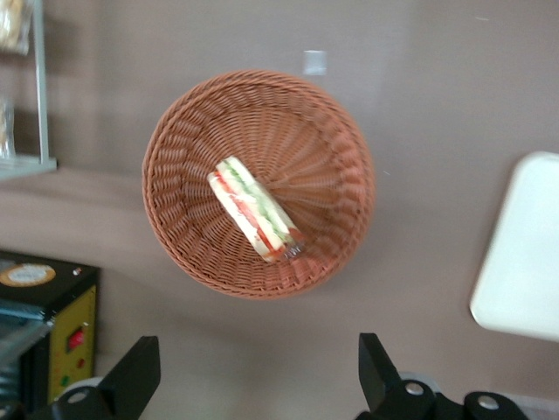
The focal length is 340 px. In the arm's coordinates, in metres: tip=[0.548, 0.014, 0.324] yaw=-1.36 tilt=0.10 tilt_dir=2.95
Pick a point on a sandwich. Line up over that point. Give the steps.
Sandwich: pixel (253, 211)
Going straight down, the gripper lands at: (278, 205)
Gap right in the picture ≈ -0.029 m
Gap up in the picture ≈ -0.005 m
Picture right, in the arm's axes = (cos(yaw), sin(yaw)) = (cos(-1.36), sin(-1.36)) = (0.209, -0.978)
Picture up, in the arm's axes = (-sin(yaw), cos(yaw)) = (0.978, 0.209)
Move = gap right × picture right + gap up × picture up = -0.029 × (0.209, -0.978) + (-0.005) × (0.978, 0.209) = (-0.011, 0.027) m
Target = tip + move = (0.548, 0.014) + (-0.011, 0.027) = (0.537, 0.041) m
Length of the move = √((-0.011)² + 0.027²) = 0.029 m
Lined up before the move (within 0.02 m)? 0.029 ≥ 0.02, so no
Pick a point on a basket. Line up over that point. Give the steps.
Basket: pixel (188, 149)
Going straight down, the gripper lands at: (278, 205)
Gap right in the picture ≈ -0.126 m
Gap up in the picture ≈ 0.062 m
Picture right, in the arm's axes = (cos(yaw), sin(yaw)) = (cos(-1.36), sin(-1.36)) = (0.209, -0.978)
Picture up, in the arm's axes = (-sin(yaw), cos(yaw)) = (0.978, 0.209)
Move = gap right × picture right + gap up × picture up = -0.126 × (0.209, -0.978) + 0.062 × (0.978, 0.209) = (0.034, 0.136) m
Target = tip + move = (0.548, 0.014) + (0.034, 0.136) = (0.582, 0.150) m
Length of the move = √(0.034² + 0.136²) = 0.140 m
Lined up before the move (within 0.02 m)? 0.140 ≥ 0.02, so no
